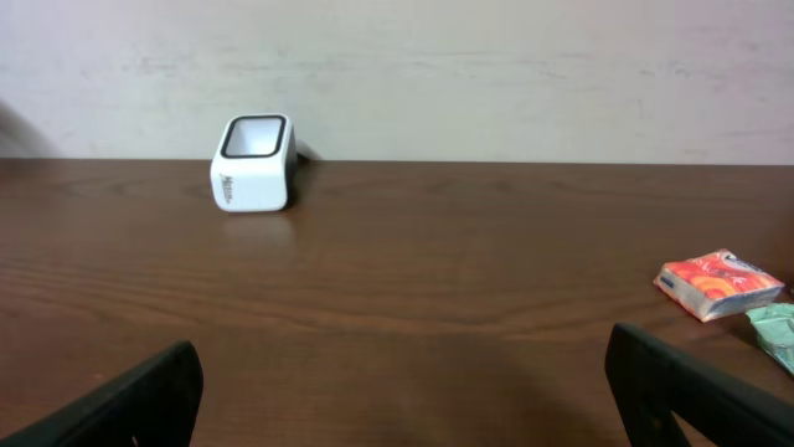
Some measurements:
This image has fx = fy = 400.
Left or right of the claw is the orange packet?
(a) right
(b) left
a
Is the orange packet still farther away than 100 mm along the line the tool tip is pointing?
(a) No
(b) Yes
b
